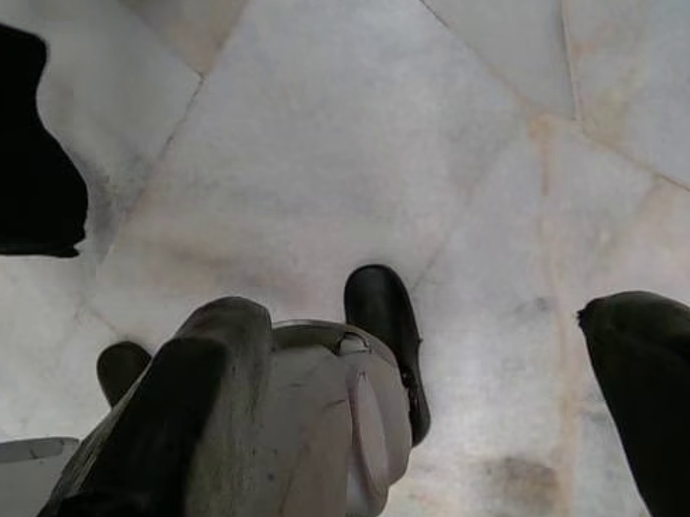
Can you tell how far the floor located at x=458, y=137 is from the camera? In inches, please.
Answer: 23.5
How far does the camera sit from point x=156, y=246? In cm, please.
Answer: 66.4
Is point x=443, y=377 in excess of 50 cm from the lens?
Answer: Yes.
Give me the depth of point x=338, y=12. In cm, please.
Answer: 59.7
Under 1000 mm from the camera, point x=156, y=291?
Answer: Yes.
